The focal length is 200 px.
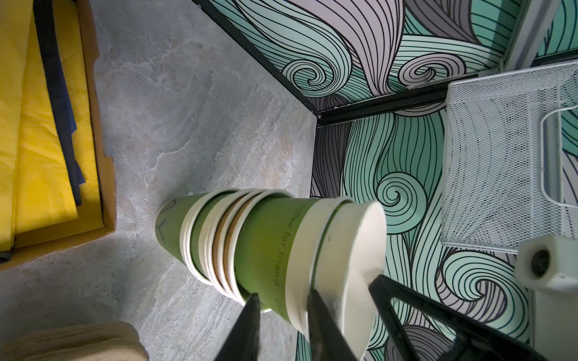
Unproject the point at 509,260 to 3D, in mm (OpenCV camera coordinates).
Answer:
(398, 124, 357)

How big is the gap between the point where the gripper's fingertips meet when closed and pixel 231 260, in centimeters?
5.1

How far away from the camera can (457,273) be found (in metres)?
0.396

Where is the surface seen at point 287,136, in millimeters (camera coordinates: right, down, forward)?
(6, -104, 457)

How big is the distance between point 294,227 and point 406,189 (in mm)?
452

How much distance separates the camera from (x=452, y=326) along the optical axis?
11.9 centimetres

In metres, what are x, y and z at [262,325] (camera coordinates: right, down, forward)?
(-0.043, 0.251, 0.390)

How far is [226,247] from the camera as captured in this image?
0.138m

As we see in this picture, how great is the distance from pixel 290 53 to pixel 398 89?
0.272 m

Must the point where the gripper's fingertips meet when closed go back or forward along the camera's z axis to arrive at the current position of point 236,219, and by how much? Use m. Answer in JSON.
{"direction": "forward", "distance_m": 0.047}

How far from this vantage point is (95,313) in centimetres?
20.3

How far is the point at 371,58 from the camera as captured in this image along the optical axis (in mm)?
410

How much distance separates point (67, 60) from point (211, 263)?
8.19 inches

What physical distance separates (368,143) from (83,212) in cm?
55.2

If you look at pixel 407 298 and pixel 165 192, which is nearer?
pixel 407 298

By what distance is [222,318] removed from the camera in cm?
32.1

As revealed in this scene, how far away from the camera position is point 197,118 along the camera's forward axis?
292 mm

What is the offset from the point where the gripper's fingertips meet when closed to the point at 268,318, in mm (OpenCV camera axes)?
(-32, 198, 312)

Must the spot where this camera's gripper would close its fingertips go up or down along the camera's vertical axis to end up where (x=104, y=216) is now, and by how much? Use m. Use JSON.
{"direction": "up", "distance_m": 0.024}

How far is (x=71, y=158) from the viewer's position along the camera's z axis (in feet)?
0.568

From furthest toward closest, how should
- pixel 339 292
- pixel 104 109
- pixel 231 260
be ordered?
pixel 104 109 > pixel 231 260 > pixel 339 292

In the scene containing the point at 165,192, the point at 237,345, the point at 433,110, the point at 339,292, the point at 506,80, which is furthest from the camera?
the point at 433,110

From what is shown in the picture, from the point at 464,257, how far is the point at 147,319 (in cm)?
53.6

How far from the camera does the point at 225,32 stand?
1.078 ft

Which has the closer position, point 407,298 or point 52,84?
point 407,298

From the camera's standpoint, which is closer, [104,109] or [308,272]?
[308,272]

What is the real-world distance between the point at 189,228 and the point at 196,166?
0.142 metres
